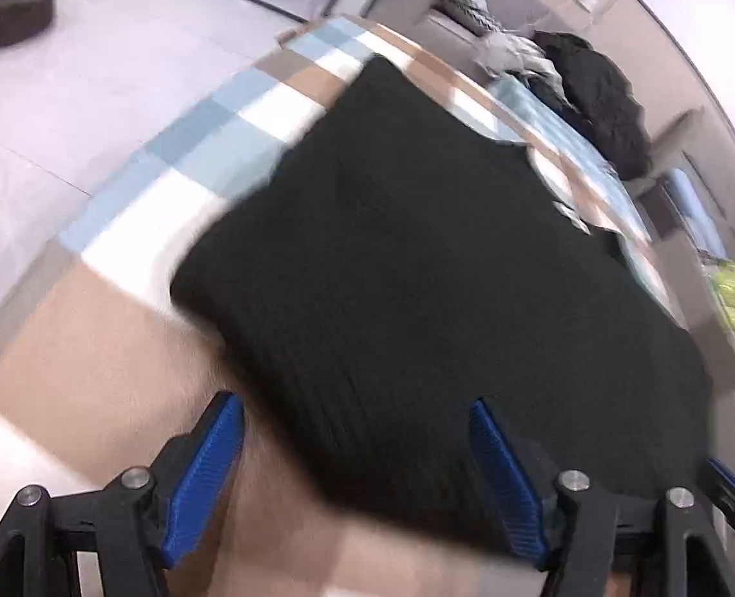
From the camera, how far is point column 537, row 408? Use cm. Digits only.
21.9

From the camera, how far is point column 415, row 478? Use cm. Digits only.
15.7

From the camera, how far is point column 35, row 147? Use cm. Digits only.
72.6

From the camera, how far is point column 355, row 158? Use cm. Digits only.
25.1

From the camera, how far is point column 131, row 328? Use cm. Digits only.
14.5

From the camera, how far is point column 292, row 369? Use cm. Digits only.
15.4

I'm wondering how far point column 292, row 369 is from point column 355, row 158. Use cm. Digits only.
15.5

distance from camera to point column 533, row 200? Use cm. Digits only.
37.6

